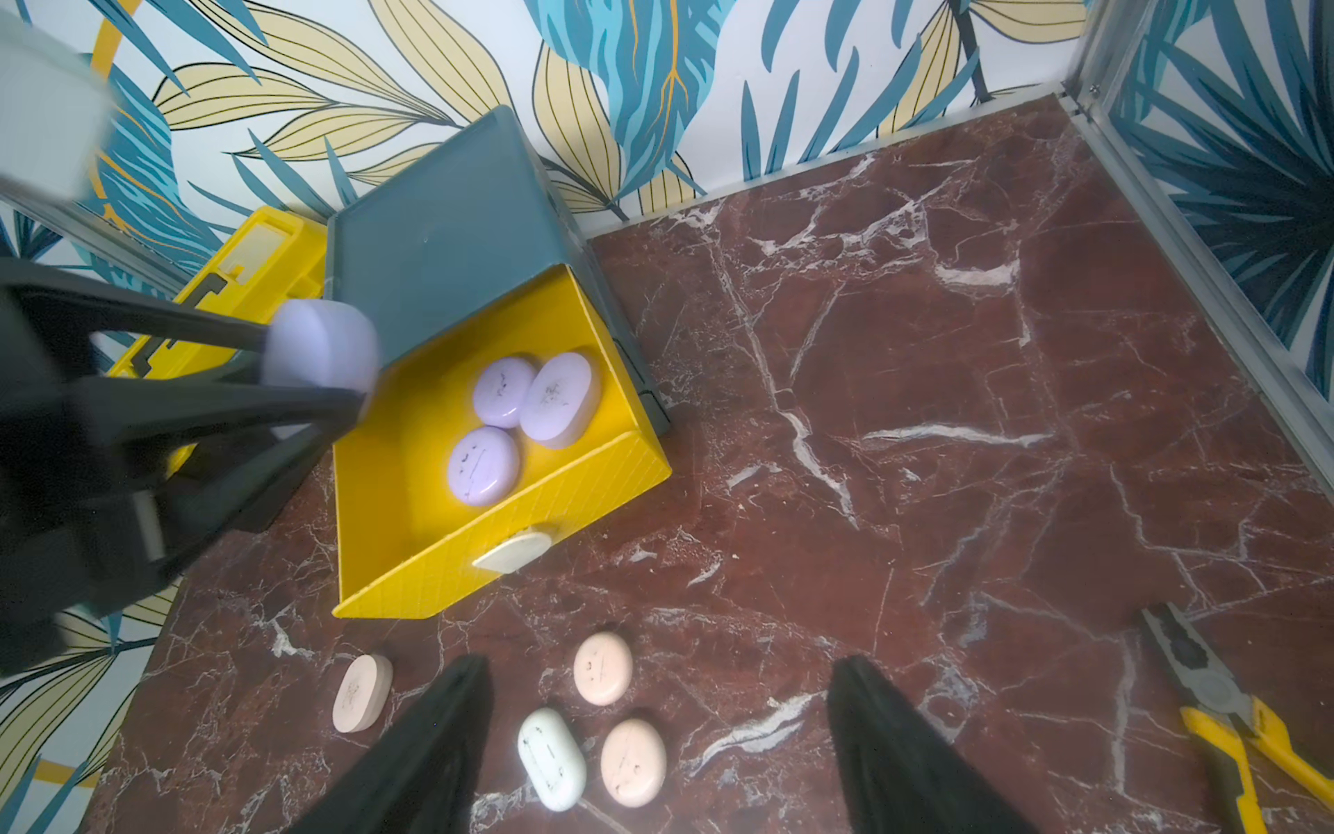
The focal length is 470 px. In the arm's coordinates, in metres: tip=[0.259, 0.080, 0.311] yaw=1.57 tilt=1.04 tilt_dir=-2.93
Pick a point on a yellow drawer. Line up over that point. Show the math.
Yellow drawer: at (382, 525)
Spot straight below the gripper: (792, 704)
Offset right in the picture ≈ -0.226 m
Offset up in the picture ≈ 0.087 m
Picture right, in the arm's axes = (cos(yaw), sin(yaw)) = (cos(1.57), sin(1.57)) = (0.001, 1.000)
Picture up, in the arm's axes = (-sin(yaw), cos(yaw)) = (-1.000, 0.001)
Move = offset right × picture right + offset up × picture up = -0.226 × (0.001, 1.000) + 0.087 × (-1.000, 0.001) = (-0.087, -0.226) m
Target = tip + move = (0.259, 0.080) + (-0.087, -0.226) = (0.172, -0.146) m
Distance to move = √((-0.087)² + (-0.226)²) = 0.242 m
Lined up before the move (within 0.02 m)? 0.242 ≥ 0.02, so no
